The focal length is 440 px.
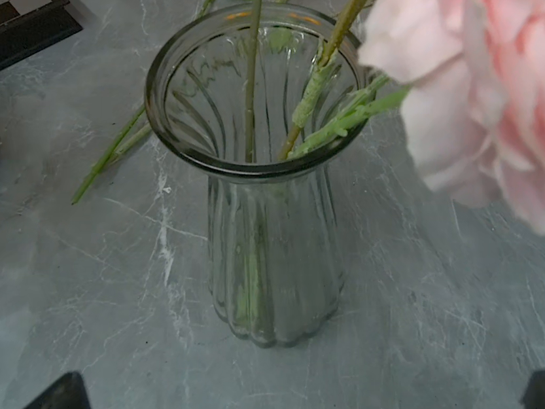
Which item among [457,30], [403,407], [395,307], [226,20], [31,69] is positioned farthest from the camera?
[31,69]

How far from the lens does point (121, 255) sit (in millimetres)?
391

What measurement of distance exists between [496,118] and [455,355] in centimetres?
31.4

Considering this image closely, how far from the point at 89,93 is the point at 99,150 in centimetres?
7.9

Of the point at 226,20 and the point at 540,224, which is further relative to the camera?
the point at 226,20

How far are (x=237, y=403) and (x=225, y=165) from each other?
0.218 meters

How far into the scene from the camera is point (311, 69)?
8.36 inches

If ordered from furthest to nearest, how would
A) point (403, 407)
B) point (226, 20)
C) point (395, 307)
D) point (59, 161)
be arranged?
point (59, 161), point (395, 307), point (403, 407), point (226, 20)

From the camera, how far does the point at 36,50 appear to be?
20.51 inches

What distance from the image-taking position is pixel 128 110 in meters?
0.470

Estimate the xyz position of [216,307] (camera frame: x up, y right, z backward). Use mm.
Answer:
(-67, -40, -338)

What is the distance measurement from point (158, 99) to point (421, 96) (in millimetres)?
139

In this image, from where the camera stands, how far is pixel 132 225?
1.326 ft

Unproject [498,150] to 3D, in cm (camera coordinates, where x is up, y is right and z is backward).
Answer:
(0.8, 3.7, -6.8)

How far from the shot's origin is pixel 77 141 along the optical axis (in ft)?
1.489

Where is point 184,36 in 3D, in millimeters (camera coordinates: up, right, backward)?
(74, -40, -199)

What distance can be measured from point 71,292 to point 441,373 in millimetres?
292

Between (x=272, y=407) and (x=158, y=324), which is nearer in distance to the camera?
(x=272, y=407)

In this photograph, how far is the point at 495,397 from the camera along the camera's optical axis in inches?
12.65

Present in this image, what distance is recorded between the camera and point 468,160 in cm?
7.4

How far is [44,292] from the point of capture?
38.0 centimetres

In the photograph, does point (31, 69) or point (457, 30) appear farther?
point (31, 69)

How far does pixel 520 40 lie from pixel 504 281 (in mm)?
352
